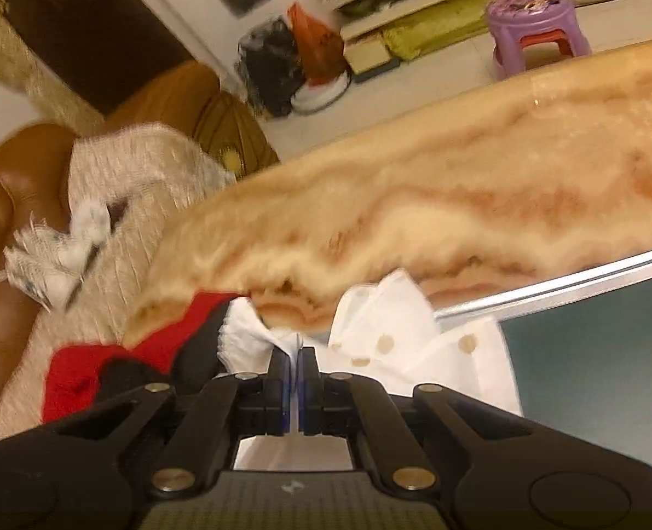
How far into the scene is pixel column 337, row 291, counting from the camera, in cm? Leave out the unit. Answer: 35.5
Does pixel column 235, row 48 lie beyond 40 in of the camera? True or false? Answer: True
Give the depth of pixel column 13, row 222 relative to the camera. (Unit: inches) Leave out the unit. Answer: 41.4
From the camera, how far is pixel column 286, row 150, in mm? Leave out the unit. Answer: 1526
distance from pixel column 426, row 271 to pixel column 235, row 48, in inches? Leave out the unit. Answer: 69.7
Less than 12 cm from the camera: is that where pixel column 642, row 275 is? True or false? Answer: False
